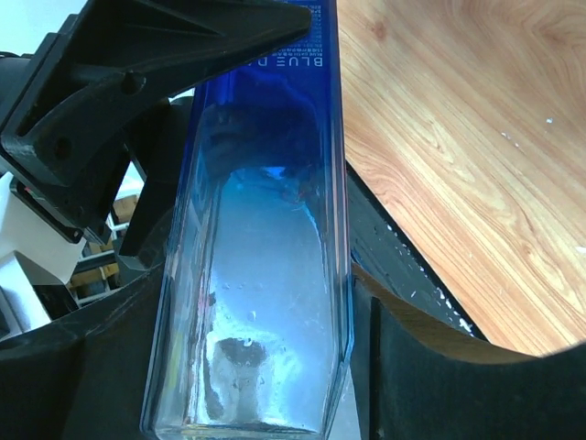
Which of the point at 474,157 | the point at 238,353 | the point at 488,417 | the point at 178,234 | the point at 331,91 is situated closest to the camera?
the point at 488,417

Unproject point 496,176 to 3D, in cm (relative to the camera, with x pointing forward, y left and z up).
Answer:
(24.8, -12.5, 2.7)

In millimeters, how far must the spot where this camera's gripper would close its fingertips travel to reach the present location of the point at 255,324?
37

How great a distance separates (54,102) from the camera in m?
0.123

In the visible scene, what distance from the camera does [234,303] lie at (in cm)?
11.7

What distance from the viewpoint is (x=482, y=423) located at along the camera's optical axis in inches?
2.18

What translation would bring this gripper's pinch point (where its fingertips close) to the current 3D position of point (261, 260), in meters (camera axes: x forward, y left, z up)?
(-0.024, -0.003, 0.006)

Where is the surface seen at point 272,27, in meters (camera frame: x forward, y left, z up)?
(0.151, 0.008, 0.074)

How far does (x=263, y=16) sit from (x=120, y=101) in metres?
0.065

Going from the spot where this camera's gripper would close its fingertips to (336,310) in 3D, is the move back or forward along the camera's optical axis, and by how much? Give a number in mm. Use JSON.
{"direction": "back", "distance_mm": 31}

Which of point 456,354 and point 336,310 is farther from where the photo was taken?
point 336,310

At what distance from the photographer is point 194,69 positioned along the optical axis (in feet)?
0.468

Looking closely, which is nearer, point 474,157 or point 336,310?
point 336,310

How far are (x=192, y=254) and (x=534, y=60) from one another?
0.204 metres

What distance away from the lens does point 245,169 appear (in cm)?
14.6

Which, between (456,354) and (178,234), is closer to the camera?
(456,354)

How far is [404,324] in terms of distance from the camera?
87mm

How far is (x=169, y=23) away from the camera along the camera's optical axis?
145 mm

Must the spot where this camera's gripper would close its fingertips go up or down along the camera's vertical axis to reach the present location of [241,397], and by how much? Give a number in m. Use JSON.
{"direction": "down", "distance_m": 0.030}

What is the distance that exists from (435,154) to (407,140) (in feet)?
0.091

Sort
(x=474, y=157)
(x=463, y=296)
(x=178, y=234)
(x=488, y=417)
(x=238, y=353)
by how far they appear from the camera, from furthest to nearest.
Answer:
(x=463, y=296)
(x=474, y=157)
(x=178, y=234)
(x=238, y=353)
(x=488, y=417)

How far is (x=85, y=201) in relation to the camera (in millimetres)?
160

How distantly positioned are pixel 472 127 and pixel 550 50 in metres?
0.060

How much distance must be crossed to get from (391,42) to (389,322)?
260 mm

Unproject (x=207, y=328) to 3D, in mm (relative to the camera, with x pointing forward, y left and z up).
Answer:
(114, 25, -32)

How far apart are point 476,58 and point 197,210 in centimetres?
20.0

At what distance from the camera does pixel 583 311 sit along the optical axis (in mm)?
223
